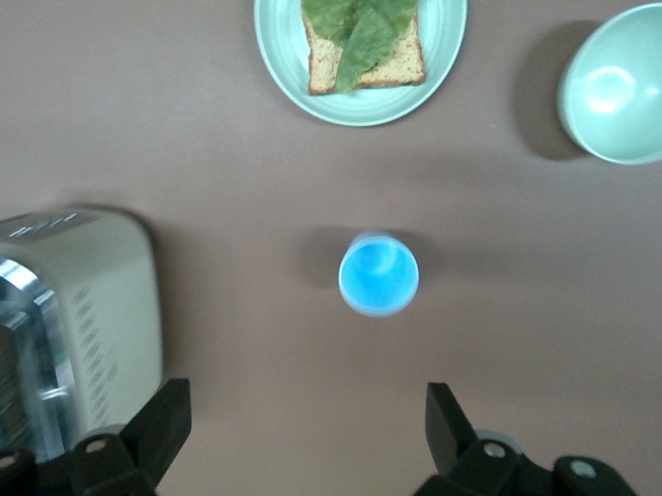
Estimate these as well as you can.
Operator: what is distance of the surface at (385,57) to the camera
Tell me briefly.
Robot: In this image, the depth of the surface at (385,57) is roughly 37.8 cm.
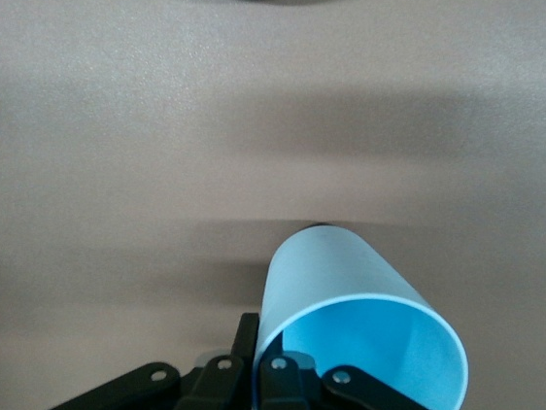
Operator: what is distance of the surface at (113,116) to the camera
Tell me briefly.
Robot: In this image, the depth of the surface at (113,116) is roughly 18.7 cm.
